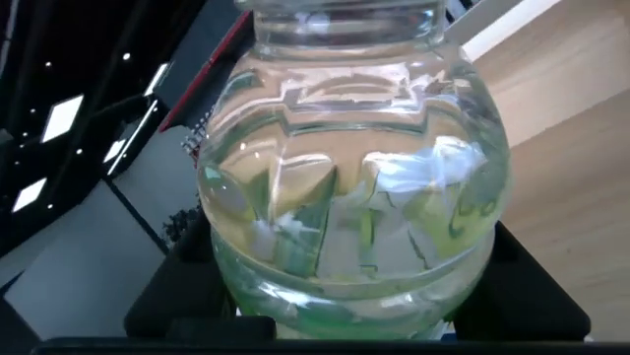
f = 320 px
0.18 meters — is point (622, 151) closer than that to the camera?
No
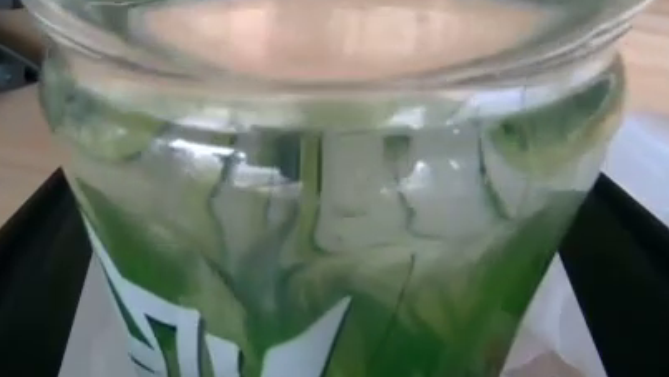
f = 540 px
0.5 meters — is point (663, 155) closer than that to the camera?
Yes
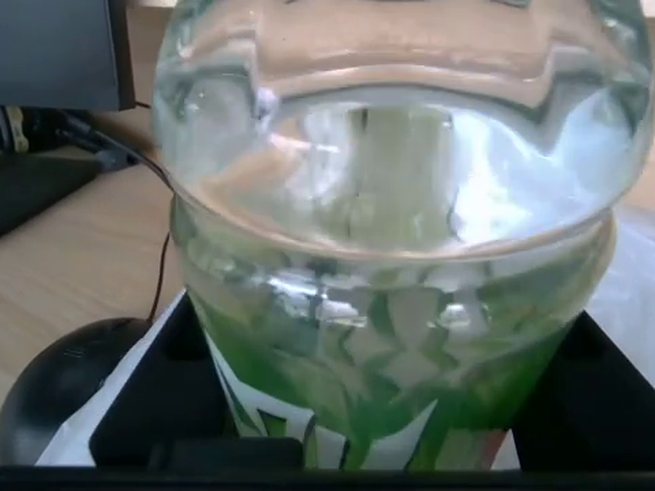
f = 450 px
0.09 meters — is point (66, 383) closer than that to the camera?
No
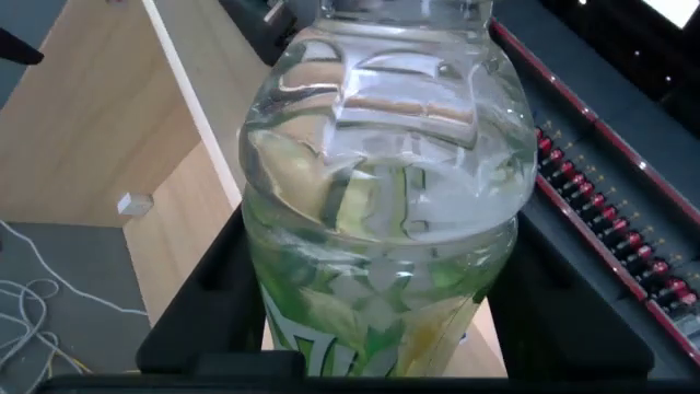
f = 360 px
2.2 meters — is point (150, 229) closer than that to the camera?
Yes
